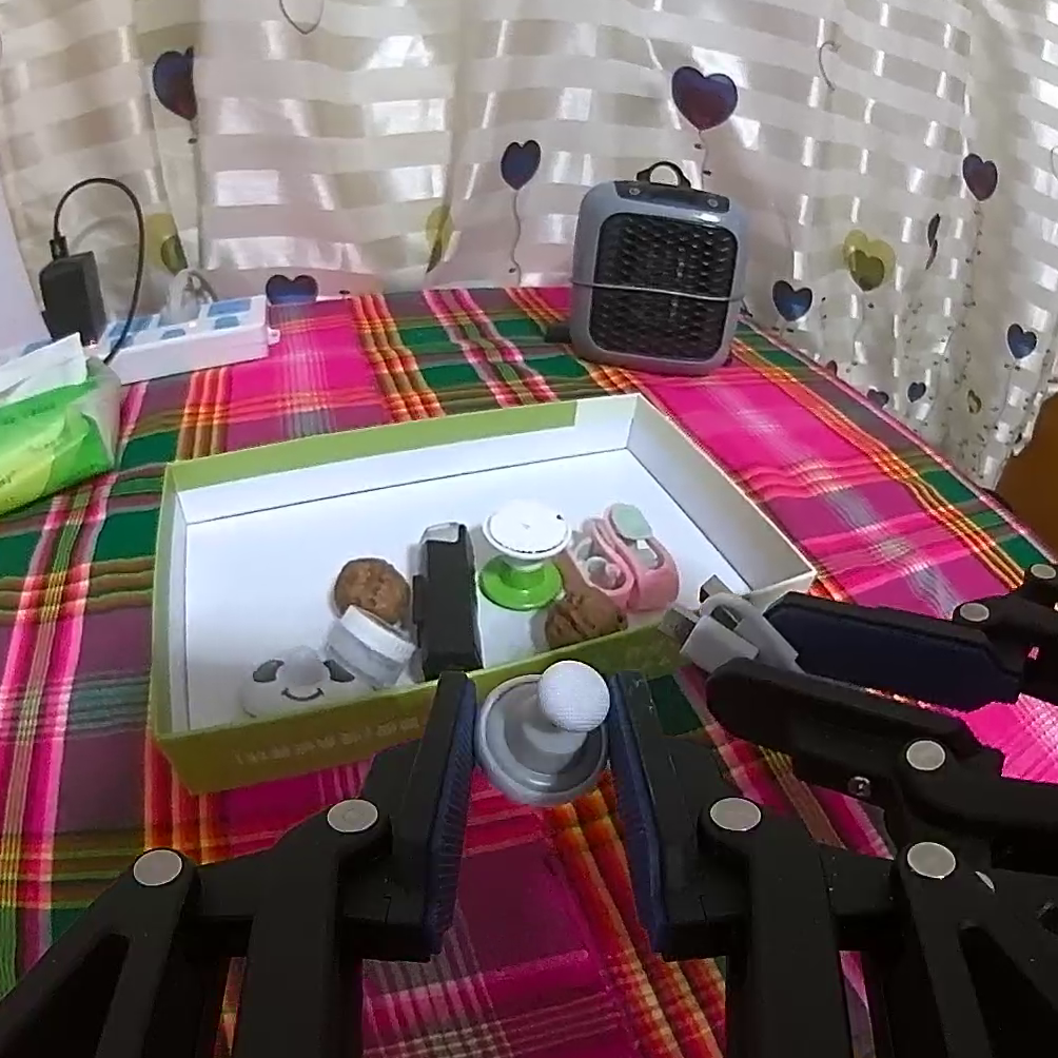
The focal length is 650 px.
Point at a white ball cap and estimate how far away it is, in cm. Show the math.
Location: (571, 691)
Edges: (573, 661), (573, 731)
Apparent size = 731 - 661 = 70 px
Real size ≈ 1.2 cm
Depth = focal length * real size / apparent size = 650 * 1.2 / 70 = 11.1 cm
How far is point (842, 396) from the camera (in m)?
0.47
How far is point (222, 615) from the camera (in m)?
0.24
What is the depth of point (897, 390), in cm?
75.7
